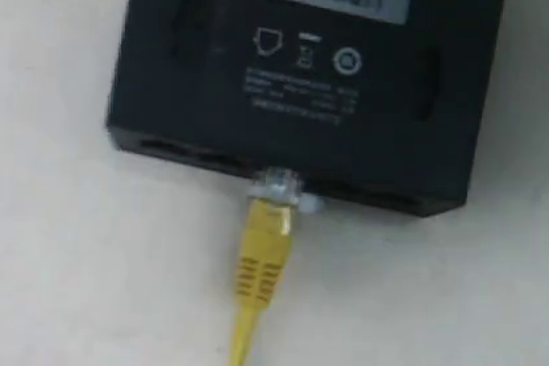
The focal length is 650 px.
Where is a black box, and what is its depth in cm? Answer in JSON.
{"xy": [349, 86], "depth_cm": 14.7}
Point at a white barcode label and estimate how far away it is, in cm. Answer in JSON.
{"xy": [386, 9], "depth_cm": 14.8}
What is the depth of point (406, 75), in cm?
14.8
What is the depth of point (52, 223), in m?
0.170
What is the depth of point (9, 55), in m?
0.171
